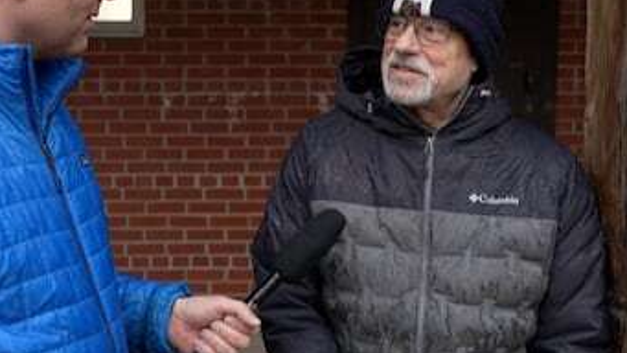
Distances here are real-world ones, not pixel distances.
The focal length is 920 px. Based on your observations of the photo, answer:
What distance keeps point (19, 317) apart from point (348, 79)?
40.5 inches

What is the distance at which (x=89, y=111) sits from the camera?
198 inches

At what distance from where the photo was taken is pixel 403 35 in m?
1.94

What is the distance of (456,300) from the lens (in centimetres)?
185

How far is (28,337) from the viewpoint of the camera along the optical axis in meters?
1.29

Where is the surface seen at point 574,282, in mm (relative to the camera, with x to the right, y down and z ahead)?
(492, 198, 1815)

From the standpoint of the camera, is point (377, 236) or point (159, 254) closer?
point (377, 236)

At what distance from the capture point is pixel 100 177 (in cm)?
512

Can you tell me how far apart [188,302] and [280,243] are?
269 millimetres

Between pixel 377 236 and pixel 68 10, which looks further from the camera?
pixel 377 236

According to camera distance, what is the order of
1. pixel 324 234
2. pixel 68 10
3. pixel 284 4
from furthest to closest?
pixel 284 4 → pixel 324 234 → pixel 68 10

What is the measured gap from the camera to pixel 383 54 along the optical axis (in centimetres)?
199

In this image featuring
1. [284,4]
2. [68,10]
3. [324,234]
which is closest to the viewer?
[68,10]

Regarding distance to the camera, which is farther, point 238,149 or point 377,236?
point 238,149

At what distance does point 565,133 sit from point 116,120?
2528mm

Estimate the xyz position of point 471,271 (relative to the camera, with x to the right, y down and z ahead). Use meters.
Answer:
(0.30, 0.18, 1.84)

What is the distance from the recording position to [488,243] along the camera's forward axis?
1.84 metres

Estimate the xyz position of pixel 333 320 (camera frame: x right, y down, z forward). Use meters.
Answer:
(0.04, 0.30, 1.94)

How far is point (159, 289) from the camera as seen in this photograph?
1.80 meters

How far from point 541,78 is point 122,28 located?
2361 millimetres

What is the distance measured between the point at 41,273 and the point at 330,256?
0.71 m

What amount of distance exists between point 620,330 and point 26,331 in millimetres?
1080

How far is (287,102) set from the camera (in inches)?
202
